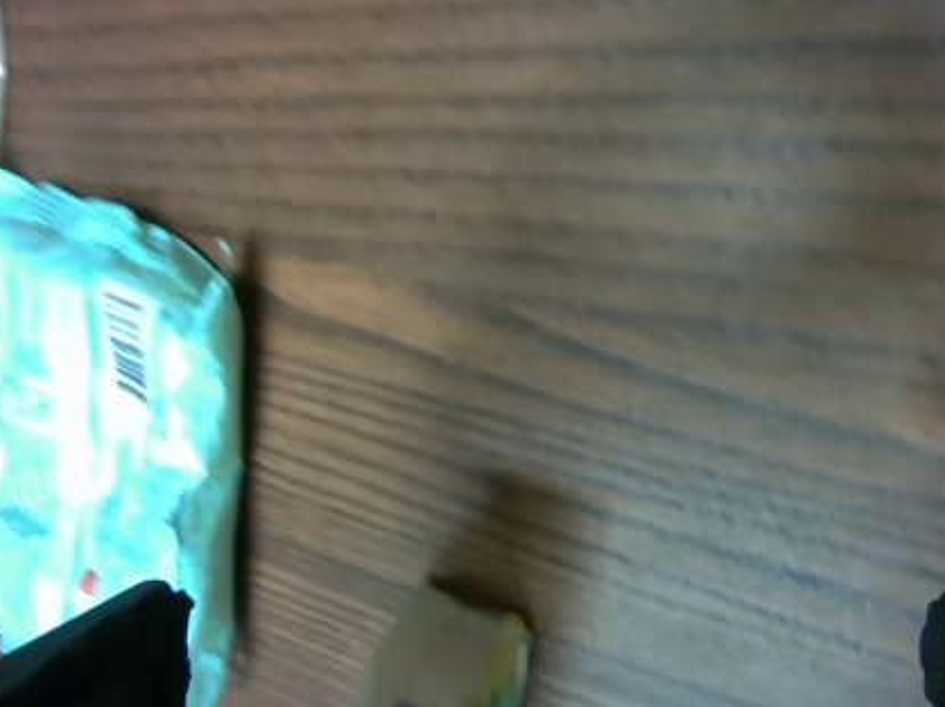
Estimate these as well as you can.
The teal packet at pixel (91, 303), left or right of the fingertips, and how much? 3.9 inches to the left
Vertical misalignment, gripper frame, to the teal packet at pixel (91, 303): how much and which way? 0.8 inches up
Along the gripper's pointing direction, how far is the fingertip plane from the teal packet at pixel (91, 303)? 2.6 inches
